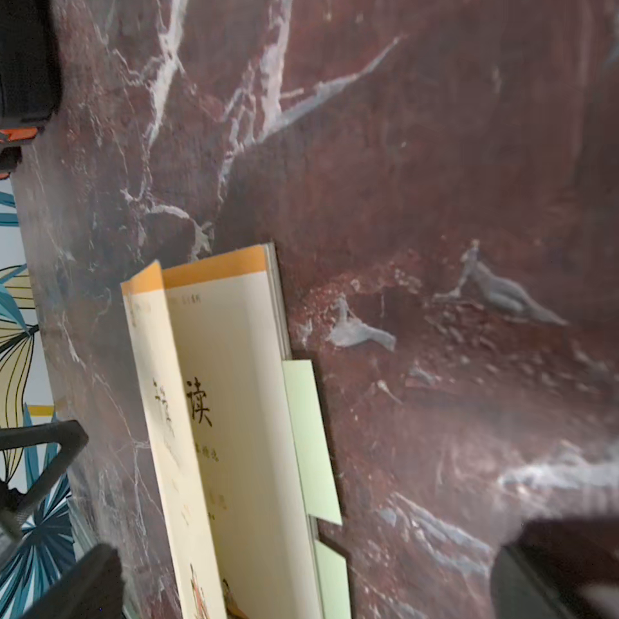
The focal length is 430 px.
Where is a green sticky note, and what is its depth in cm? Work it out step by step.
Location: (322, 502)
Edges: (295, 360), (324, 519)
Apparent span = √((324 − 295)² + (519 − 360)²) = 162 px
Real span ≈ 5.2 cm
Distance = focal length × real span / apparent span = 430 × 5.2 / 162 = 13.8 cm
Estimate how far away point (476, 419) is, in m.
0.098
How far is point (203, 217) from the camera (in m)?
0.183
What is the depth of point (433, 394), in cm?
10.6
